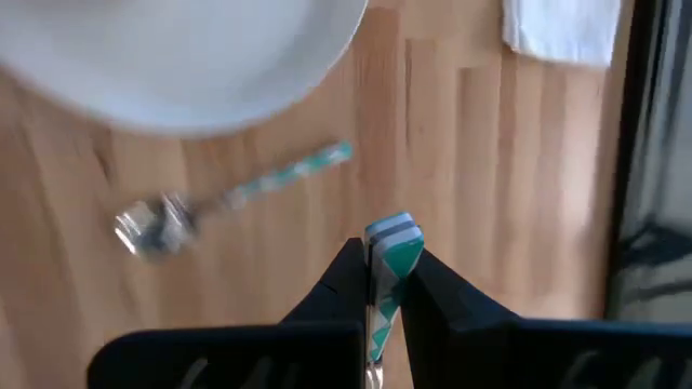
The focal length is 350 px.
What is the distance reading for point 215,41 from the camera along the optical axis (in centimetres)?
25.2

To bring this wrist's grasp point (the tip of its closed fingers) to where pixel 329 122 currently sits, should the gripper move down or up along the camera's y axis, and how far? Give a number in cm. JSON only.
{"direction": "up", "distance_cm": 7.8}

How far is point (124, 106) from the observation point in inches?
9.20

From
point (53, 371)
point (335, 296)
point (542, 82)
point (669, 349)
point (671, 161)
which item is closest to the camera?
point (669, 349)

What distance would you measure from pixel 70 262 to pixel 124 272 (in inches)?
1.43

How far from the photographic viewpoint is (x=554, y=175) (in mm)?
350

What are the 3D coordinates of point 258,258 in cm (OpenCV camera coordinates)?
(-7.7, 5.2, 29.3)

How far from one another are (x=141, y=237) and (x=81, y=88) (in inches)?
4.31

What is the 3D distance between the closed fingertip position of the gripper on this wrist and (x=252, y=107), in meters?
0.181

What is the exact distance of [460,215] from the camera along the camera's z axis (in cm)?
33.2

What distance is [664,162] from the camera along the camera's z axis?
36.2 cm

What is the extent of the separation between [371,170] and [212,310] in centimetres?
17.7

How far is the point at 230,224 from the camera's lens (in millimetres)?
281

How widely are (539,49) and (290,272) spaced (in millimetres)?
285

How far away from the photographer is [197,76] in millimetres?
253

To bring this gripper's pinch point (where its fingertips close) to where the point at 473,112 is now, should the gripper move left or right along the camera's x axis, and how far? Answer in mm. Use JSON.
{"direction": "right", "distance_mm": 98}

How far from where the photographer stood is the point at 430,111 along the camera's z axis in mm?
305

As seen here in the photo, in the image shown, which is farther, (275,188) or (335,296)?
(275,188)

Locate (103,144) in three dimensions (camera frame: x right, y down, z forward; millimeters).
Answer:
(-176, -37, 248)

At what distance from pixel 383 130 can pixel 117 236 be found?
22.2cm

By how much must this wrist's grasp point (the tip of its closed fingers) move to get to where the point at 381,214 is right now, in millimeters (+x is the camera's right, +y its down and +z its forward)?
(15, -2, 203)

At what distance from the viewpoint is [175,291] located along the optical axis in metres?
0.280

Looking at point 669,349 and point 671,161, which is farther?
point 671,161

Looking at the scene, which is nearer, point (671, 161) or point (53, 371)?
point (53, 371)

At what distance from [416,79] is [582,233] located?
24.8cm

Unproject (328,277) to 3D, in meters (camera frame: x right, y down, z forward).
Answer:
(-0.005, 0.018, 0.079)

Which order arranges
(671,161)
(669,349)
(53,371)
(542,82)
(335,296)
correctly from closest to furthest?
(669,349)
(335,296)
(53,371)
(542,82)
(671,161)
